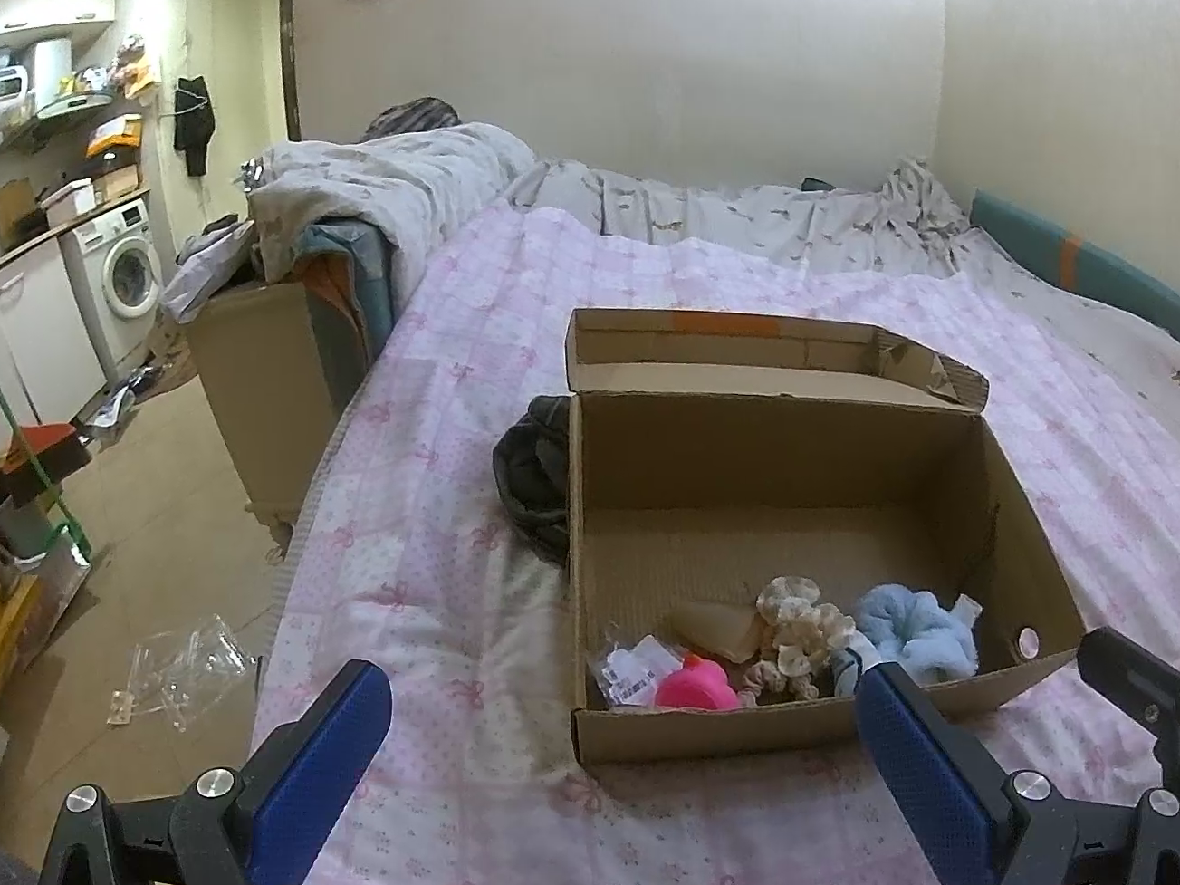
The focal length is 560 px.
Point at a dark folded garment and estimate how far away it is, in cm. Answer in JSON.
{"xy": [531, 472], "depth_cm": 39.6}
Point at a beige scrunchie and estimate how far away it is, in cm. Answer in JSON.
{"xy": [795, 620], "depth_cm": 29.6}
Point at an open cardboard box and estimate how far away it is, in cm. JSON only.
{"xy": [810, 465], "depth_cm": 35.7}
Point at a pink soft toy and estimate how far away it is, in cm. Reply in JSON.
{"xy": [697, 684], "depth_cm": 26.5}
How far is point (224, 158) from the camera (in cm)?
211.1
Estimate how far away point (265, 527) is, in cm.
107.2
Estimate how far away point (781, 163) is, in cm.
146.7
